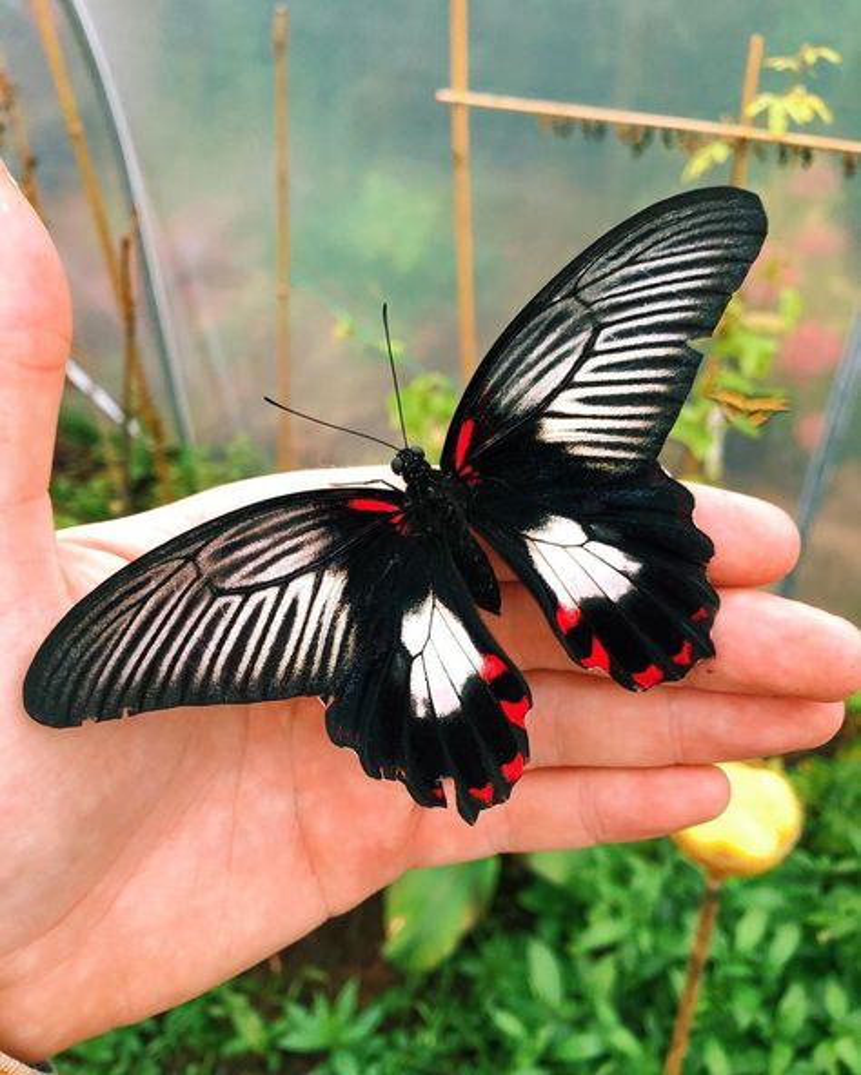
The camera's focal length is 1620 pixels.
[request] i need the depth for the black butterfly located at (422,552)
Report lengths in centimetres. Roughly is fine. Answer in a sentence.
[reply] It's roughly 24 cm from the lens.
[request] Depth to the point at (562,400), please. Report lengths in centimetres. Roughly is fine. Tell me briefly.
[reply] 23 cm.
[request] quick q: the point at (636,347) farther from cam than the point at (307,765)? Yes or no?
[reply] No.
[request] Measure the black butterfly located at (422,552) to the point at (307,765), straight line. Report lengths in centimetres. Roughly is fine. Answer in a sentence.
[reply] I get 5 cm.
